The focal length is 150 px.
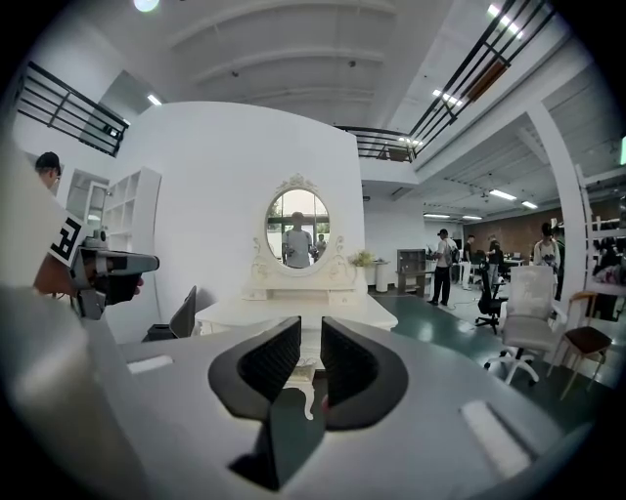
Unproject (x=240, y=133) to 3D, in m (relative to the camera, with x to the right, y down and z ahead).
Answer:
(-0.591, -0.950, 1.012)

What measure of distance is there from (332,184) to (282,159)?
420 mm

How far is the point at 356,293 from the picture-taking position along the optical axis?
79.6 cm

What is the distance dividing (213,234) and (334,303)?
971mm

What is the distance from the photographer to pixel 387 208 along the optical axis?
359.8 cm

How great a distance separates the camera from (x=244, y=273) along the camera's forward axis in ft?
3.29

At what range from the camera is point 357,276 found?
0.96 m

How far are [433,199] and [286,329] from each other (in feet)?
16.45

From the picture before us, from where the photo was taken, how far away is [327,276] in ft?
3.25

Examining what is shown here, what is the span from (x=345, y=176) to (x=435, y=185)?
289.1cm

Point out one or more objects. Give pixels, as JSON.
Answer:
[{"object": "table", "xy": [293, 312]}]

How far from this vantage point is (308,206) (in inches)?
41.12

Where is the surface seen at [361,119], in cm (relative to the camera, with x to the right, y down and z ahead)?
(135.4, -330.4, 308.8)

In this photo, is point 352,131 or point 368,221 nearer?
point 352,131

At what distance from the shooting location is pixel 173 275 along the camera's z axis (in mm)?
990

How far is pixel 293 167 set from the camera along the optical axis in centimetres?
101.4

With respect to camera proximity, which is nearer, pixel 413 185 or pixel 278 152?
pixel 278 152

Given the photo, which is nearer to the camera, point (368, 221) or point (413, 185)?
point (413, 185)
